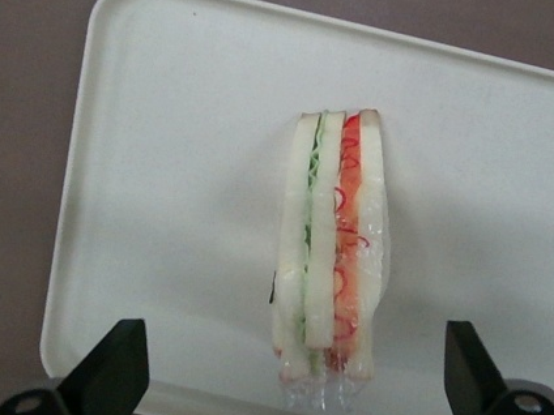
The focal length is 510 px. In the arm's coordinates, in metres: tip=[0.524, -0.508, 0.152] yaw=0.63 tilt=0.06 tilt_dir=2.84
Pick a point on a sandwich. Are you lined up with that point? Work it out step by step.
Sandwich: pixel (331, 265)
Spot straight below the gripper: (315, 263)
Offset right in the image ≈ 0.007 m
Offset up in the image ≈ -0.001 m
Image right, in the arm's axes = (cos(yaw), sin(yaw)) = (cos(0.63), sin(0.63)) = (0.808, 0.589)
Image up, in the arm's axes = (-sin(yaw), cos(yaw)) = (-0.589, 0.808)
Move = offset right × image right + offset up × image up = 0.007 × (0.808, 0.589) + (-0.001) × (-0.589, 0.808) = (0.006, 0.003) m
Goal = tip + move = (0.524, -0.508) + (0.006, 0.003) = (0.530, -0.505) m
Length of the move = √(0.006² + 0.003²) = 0.007 m
Lined up (within 0.02 m)? 0.007 < 0.02, so yes
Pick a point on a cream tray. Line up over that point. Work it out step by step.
Cream tray: pixel (544, 185)
Spot straight below the gripper: (315, 263)
Offset right in the image ≈ 0.129 m
Offset up in the image ≈ 0.022 m
Image right, in the arm's axes = (cos(yaw), sin(yaw)) = (cos(0.63), sin(0.63)) = (0.808, 0.589)
Image up, in the arm's axes = (-sin(yaw), cos(yaw)) = (-0.589, 0.808)
Move = offset right × image right + offset up × image up = 0.129 × (0.808, 0.589) + 0.022 × (-0.589, 0.808) = (0.091, 0.094) m
Goal = tip + move = (0.524, -0.508) + (0.091, 0.094) = (0.615, -0.414) m
Length of the move = √(0.091² + 0.094²) = 0.131 m
Lined up before the move (within 0.02 m)? 0.131 ≥ 0.02, so no
